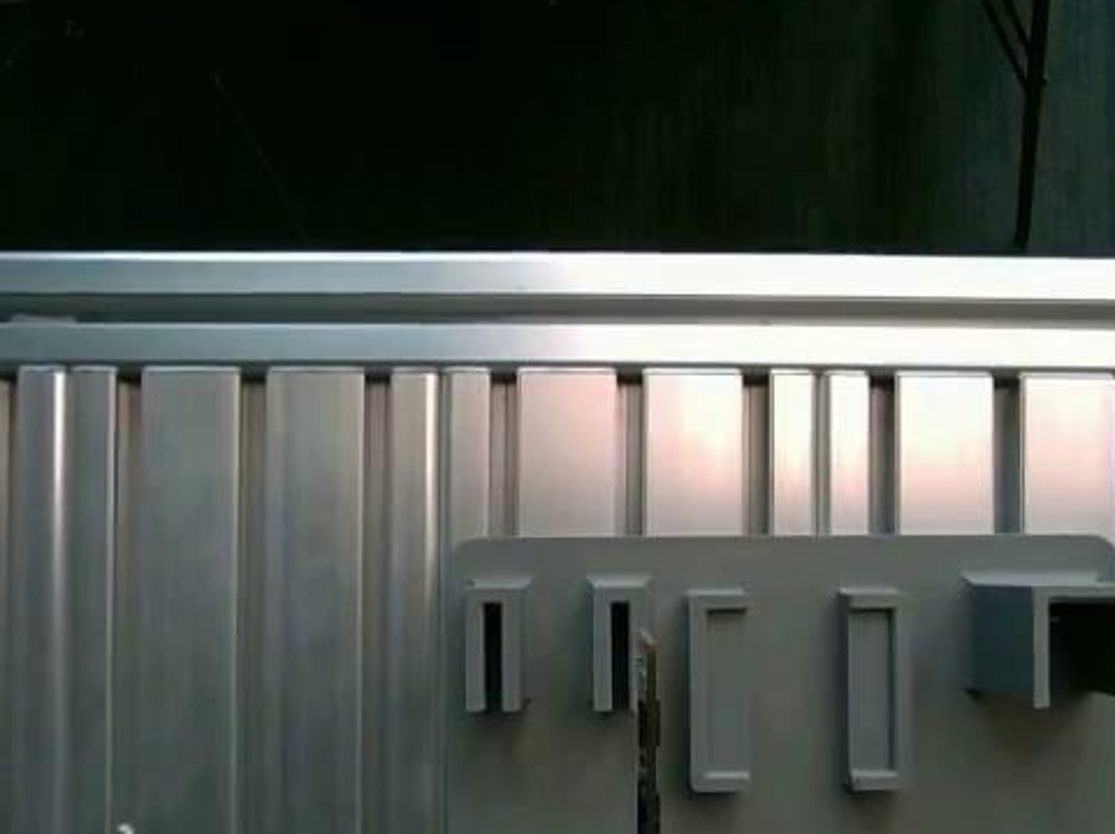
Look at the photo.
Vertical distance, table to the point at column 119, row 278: 0 millimeters.
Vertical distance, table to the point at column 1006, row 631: 29 millimeters.
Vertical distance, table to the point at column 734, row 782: 18 millimeters.
